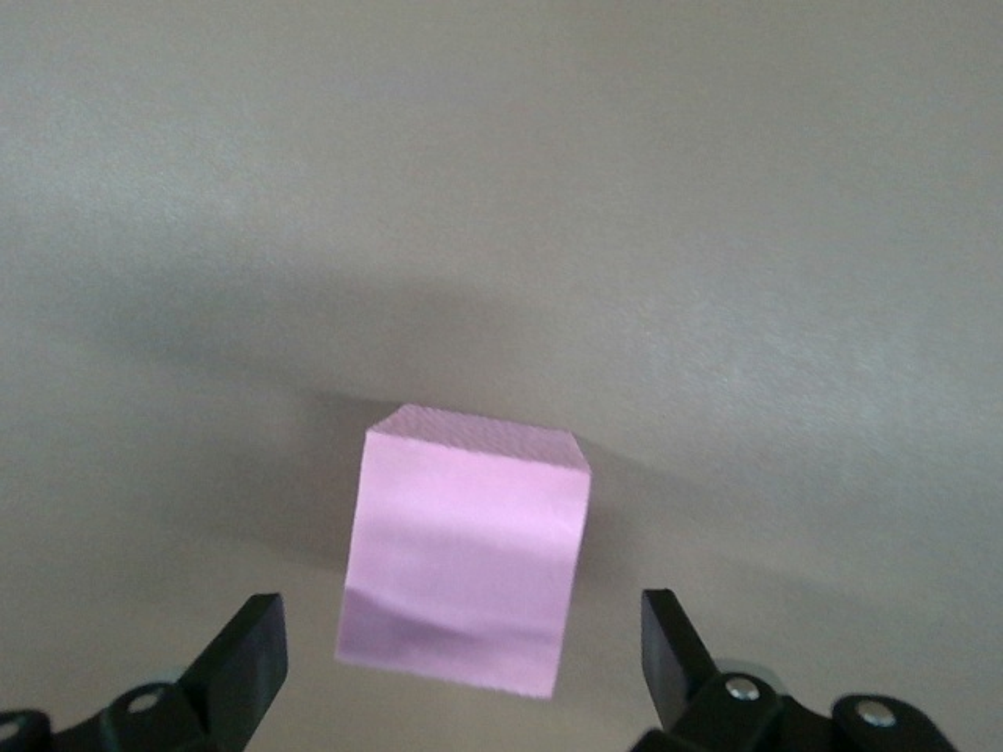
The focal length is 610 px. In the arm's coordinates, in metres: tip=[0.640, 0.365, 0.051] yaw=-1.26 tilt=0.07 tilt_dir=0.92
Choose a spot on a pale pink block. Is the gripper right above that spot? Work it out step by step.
Pale pink block: pixel (472, 502)
Where the gripper would land: (465, 599)
Gap right in the image ≈ 0.003 m
Gap up in the image ≈ 0.028 m
Image right, in the arm's axes = (cos(yaw), sin(yaw)) = (cos(-1.26), sin(-1.26)) = (0.306, -0.952)
Image up, in the arm's axes = (-sin(yaw), cos(yaw)) = (0.952, 0.306)
Move = gap right × image right + gap up × image up = 0.003 × (0.306, -0.952) + 0.028 × (0.952, 0.306) = (0.028, 0.006) m
Target = tip + move = (0.640, 0.365) + (0.028, 0.006) = (0.668, 0.371) m
Distance to move = √(0.028² + 0.006²) = 0.029 m
Lined up (within 0.02 m)? 0.029 ≥ 0.02, so no
